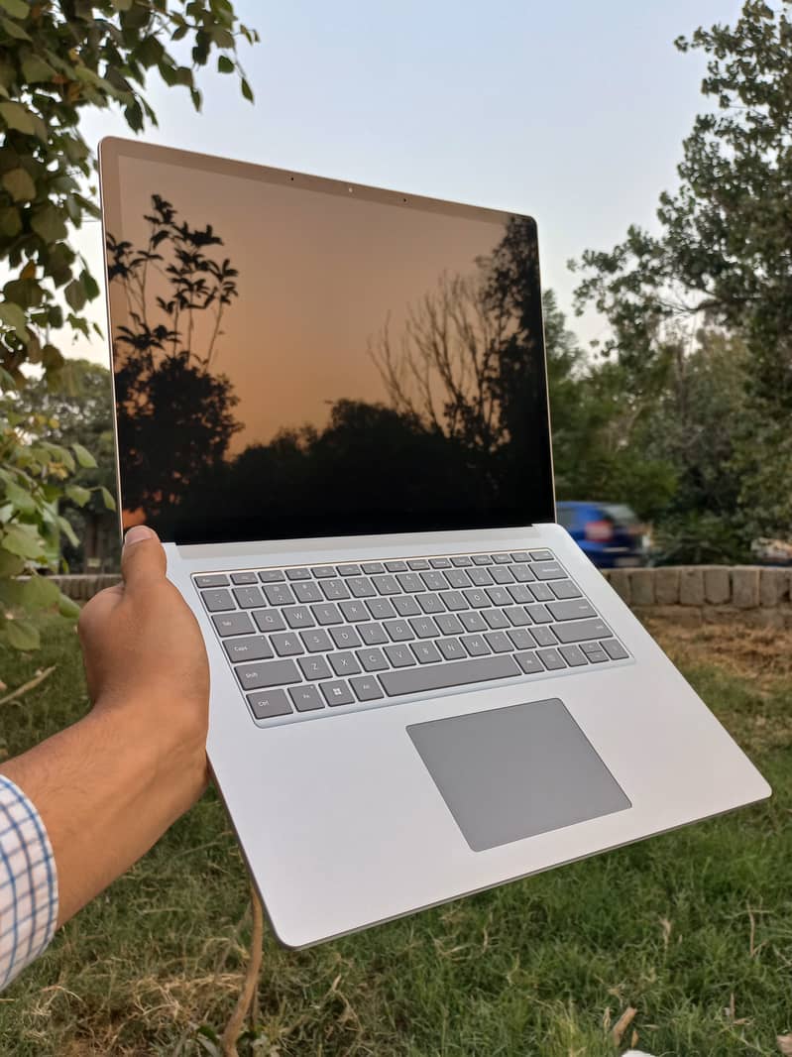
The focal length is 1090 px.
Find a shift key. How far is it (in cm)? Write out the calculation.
Location: (268, 674)
Edge pixels: (238, 676), (299, 672)
Size in the image = sqrt((299 - 238)^2 + (676 - 672)^2) = 61 px
True size ≈ 3.4 cm
Distance from the camera = focal length * true size / size in the image = 1090 * 3.4 / 61 = 60.8 cm
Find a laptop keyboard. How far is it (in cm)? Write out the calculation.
Location: (399, 629)
Edge pixels: (222, 639), (602, 620)
Size in the image = sqrt((602 - 222)^2 + (639 - 620)^2) = 380 px
True size ≈ 23.4 cm
Distance from the camera = focal length * true size / size in the image = 1090 * 23.4 / 380 = 67.1 cm
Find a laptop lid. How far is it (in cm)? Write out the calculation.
Location: (318, 354)
Edge pixels: (109, 278), (549, 436)
Size in the image = sqrt((549 - 109)^2 + (436 - 278)^2) = 468 px
True size ≈ 32.4 cm
Distance from the camera = focal length * true size / size in the image = 1090 * 32.4 / 468 = 75.5 cm
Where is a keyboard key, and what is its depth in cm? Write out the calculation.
Location: (448, 674)
Edge pixels: (383, 685), (515, 665)
Size in the image = sqrt((515 - 383)^2 + (685 - 665)^2) = 134 px
True size ≈ 8.0 cm
Distance from the camera = focal length * true size / size in the image = 1090 * 8.0 / 134 = 65.1 cm
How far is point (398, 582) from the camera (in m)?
0.710
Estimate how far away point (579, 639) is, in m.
0.708
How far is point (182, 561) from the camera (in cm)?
66.9
